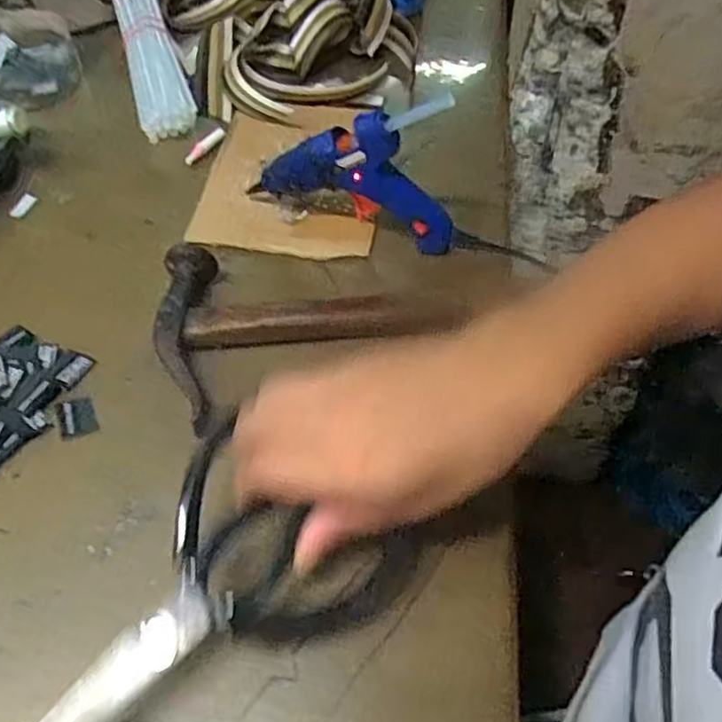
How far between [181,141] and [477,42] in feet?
1.461

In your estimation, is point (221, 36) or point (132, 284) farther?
point (221, 36)

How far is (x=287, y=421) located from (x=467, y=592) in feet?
0.426

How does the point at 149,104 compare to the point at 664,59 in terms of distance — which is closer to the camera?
the point at 664,59

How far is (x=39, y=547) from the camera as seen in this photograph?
0.338 metres

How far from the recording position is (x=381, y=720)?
0.302 m

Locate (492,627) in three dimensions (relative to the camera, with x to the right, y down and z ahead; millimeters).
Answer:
(62, 124, 323)

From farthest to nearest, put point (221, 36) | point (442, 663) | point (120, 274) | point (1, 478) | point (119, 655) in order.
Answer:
point (221, 36), point (120, 274), point (1, 478), point (442, 663), point (119, 655)

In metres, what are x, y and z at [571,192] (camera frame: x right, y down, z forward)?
(0.173, -0.139, 0.542)

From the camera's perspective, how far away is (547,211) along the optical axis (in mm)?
585

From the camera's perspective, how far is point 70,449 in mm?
369

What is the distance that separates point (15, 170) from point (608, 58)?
1.406 ft

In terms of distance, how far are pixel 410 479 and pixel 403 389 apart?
0.113ft

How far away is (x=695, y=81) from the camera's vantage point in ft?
1.442

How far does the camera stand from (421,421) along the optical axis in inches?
10.27

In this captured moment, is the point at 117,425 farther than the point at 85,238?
No

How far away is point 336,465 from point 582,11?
35.3cm

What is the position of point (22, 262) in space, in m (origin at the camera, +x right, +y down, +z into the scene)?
(-0.226, -0.067, 0.450)

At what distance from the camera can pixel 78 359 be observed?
399mm

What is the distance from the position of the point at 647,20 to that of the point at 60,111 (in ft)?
1.479

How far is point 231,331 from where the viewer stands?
0.394 metres

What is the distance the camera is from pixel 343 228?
1.537 feet

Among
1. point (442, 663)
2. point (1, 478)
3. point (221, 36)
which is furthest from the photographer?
point (221, 36)
